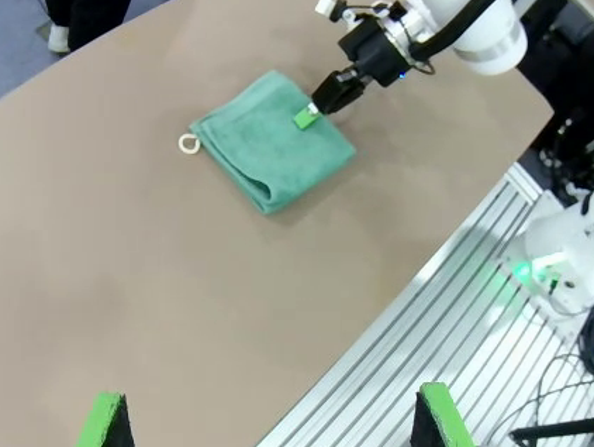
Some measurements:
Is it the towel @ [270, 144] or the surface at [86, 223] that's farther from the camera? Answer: towel @ [270, 144]
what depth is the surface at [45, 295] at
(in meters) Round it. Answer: 0.57
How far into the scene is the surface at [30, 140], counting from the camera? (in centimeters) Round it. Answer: 64
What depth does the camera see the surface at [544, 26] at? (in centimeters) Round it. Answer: 206
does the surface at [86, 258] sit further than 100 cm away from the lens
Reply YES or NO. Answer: NO
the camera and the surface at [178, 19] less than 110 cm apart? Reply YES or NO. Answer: YES
